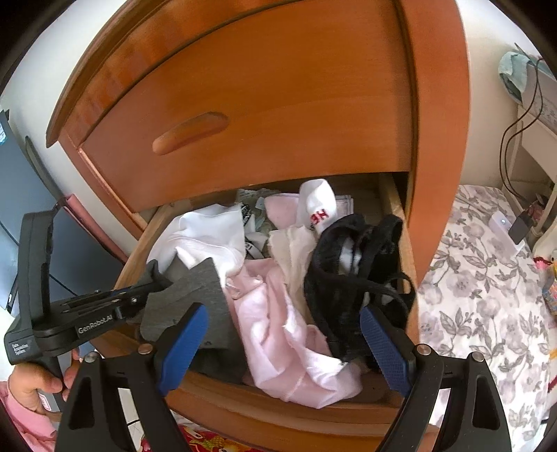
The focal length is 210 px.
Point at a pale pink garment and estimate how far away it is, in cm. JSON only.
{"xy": [288, 341], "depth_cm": 13.6}
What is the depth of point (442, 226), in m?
0.176
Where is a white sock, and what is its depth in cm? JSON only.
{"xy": [319, 205], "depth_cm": 18.3}
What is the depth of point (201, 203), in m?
0.388
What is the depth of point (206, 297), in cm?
14.7
